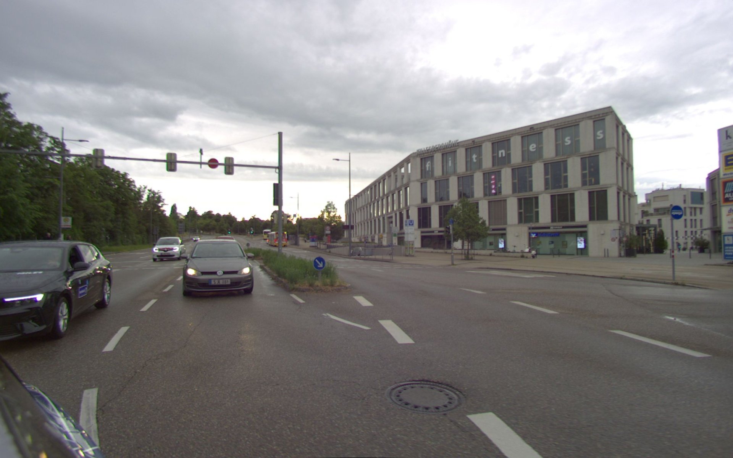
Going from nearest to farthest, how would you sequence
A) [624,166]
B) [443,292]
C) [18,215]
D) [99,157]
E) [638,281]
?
[443,292] < [638,281] < [99,157] < [18,215] < [624,166]

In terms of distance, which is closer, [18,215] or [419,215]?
[18,215]

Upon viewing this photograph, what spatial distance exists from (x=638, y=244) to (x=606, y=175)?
26.0 ft

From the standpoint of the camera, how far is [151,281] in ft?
50.1

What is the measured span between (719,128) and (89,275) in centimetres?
3813

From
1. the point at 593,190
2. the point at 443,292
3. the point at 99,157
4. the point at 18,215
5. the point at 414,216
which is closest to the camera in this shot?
the point at 443,292

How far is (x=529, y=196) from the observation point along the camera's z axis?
160 ft

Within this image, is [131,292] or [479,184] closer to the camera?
[131,292]

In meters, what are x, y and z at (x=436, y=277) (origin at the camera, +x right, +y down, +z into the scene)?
(3.54, 2.26, 17.85)

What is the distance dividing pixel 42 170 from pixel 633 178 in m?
70.2

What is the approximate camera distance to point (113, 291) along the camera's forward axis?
29.0 ft

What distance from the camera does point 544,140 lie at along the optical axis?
156ft

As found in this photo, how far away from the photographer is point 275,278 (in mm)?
15078

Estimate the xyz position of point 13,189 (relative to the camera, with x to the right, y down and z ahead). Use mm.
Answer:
(-25344, -2734, 27817)

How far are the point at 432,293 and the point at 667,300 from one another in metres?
6.35

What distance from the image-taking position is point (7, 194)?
27.5m

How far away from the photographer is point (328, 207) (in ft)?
172

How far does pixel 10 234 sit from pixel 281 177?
68.1ft

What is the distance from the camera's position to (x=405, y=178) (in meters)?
66.3

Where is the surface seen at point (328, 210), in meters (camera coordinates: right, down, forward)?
(-4.49, -2.29, 52.08)

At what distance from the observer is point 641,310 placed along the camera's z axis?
8.60 metres

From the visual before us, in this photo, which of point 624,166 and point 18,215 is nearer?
point 18,215

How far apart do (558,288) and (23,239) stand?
3528 centimetres
